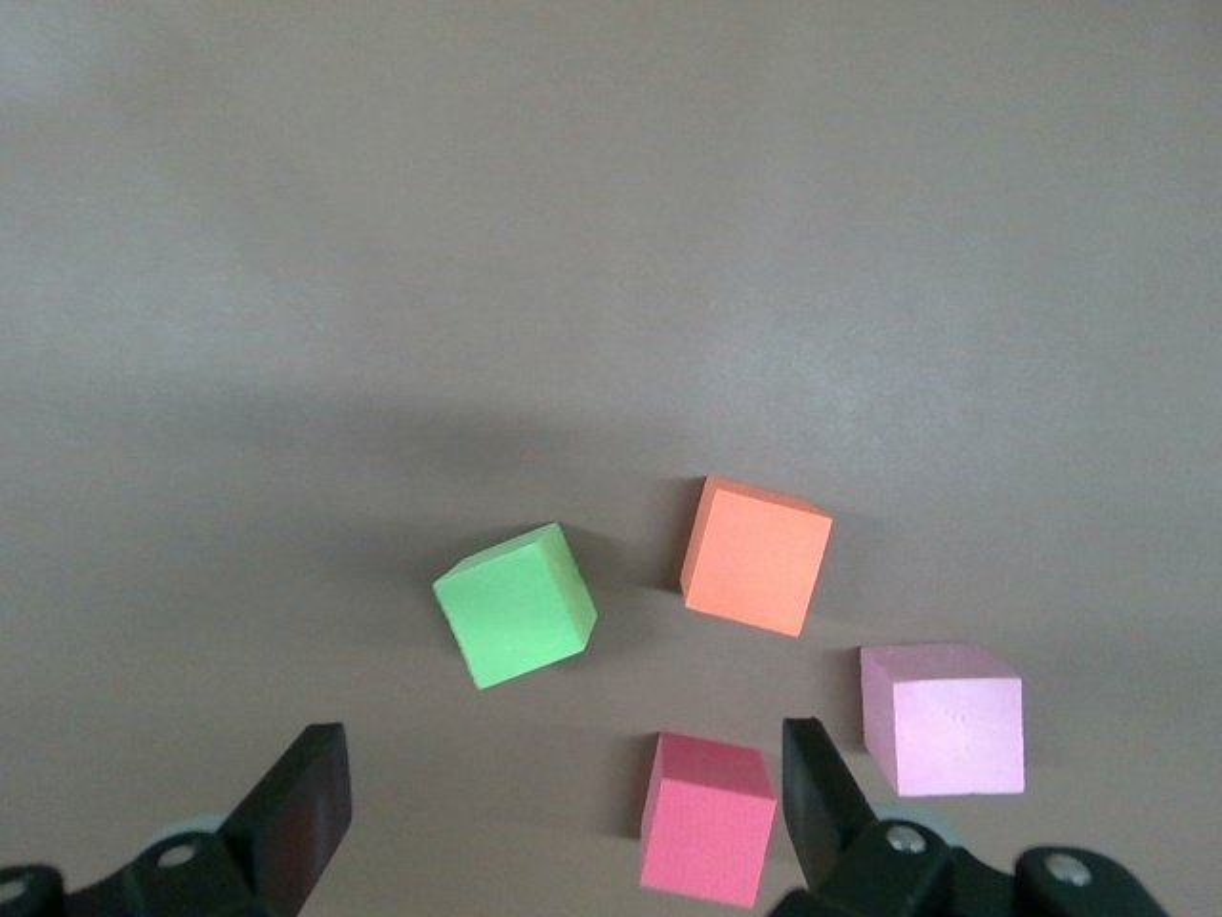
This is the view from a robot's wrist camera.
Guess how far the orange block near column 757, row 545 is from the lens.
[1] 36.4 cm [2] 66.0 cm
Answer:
1
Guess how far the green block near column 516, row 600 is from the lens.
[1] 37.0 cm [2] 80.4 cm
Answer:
1
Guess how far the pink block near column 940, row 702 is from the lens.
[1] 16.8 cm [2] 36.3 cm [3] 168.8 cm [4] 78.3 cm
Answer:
2
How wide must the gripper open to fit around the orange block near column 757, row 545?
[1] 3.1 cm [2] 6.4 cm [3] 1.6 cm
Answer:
2
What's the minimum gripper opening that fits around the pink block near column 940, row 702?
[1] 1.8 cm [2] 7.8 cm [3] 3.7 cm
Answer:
2
